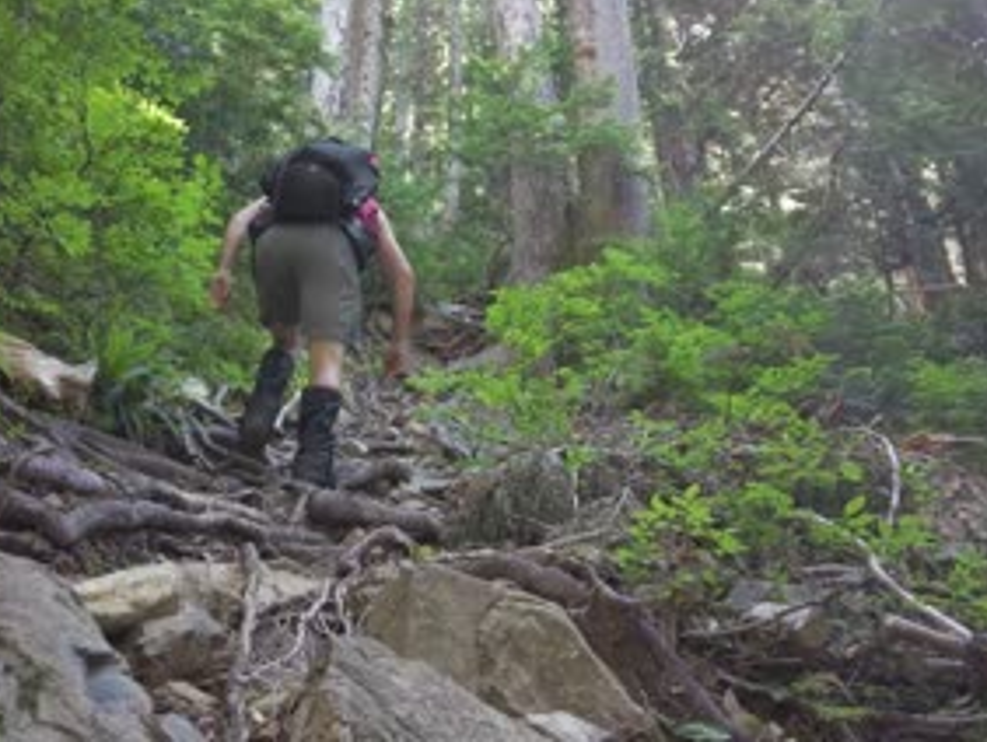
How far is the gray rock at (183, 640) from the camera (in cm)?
276.8
